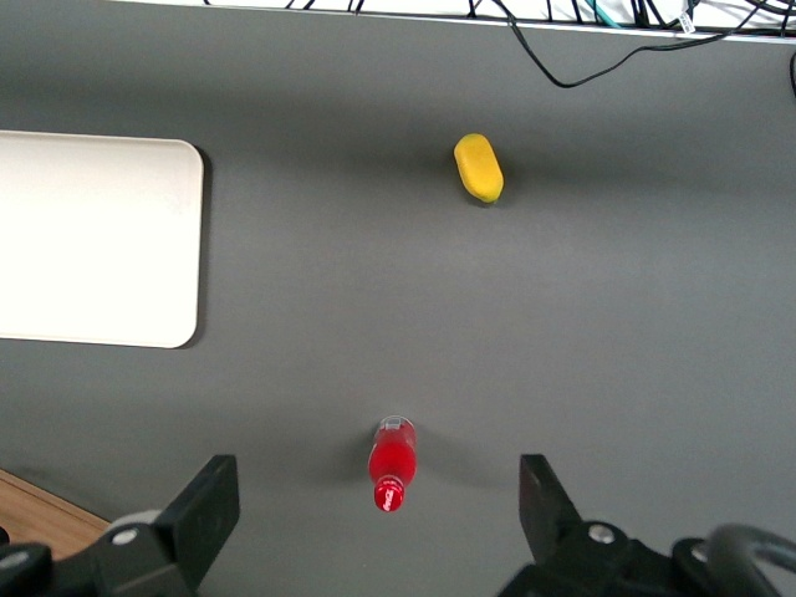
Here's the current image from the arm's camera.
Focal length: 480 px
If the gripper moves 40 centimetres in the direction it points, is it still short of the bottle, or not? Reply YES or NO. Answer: NO.
